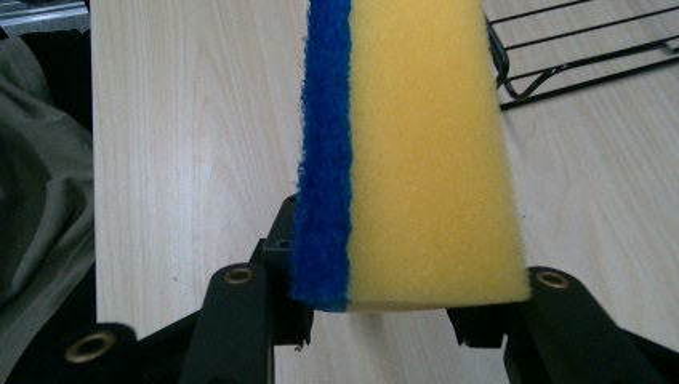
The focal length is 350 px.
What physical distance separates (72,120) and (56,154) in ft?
0.104

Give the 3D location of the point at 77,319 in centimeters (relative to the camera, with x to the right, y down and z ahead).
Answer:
(-19.2, 9.4, 25.4)

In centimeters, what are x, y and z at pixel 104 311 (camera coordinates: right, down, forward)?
(-11.6, 5.9, 17.2)

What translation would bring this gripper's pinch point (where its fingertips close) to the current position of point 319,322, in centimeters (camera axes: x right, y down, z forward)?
(-1.8, 5.7, 5.8)

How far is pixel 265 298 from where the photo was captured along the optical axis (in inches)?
2.62

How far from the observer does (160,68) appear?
0.220 m

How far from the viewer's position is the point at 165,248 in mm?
182

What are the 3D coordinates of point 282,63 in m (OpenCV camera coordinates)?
(-0.036, -0.082, 0.221)

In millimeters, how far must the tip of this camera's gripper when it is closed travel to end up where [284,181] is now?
92

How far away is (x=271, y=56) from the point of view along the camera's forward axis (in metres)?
0.223

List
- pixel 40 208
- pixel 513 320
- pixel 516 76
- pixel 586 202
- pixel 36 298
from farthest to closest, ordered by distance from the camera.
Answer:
1. pixel 40 208
2. pixel 36 298
3. pixel 516 76
4. pixel 586 202
5. pixel 513 320

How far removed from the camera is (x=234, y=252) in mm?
182

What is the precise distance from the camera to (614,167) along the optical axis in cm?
19.6

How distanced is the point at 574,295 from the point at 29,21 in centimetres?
165.4

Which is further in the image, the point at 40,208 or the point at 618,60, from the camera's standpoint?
the point at 40,208

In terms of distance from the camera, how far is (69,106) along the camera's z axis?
30.9 cm

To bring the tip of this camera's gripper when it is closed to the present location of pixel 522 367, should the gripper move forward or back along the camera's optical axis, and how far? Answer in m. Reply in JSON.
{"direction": "back", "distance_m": 0.049}

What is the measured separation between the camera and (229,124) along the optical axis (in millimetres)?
206

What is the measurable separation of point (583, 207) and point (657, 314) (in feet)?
0.196

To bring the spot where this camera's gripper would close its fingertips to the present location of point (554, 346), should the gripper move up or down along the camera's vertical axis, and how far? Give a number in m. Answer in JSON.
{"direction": "down", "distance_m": 0.018}

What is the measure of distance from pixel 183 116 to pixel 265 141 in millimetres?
53

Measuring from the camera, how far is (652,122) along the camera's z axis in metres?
0.205

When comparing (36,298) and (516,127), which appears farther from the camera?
(36,298)

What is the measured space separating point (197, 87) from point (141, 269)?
4.42 inches

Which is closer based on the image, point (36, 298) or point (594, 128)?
point (594, 128)

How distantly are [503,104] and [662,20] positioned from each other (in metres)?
0.132

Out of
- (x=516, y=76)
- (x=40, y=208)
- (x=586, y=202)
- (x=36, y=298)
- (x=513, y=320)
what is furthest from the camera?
(x=40, y=208)
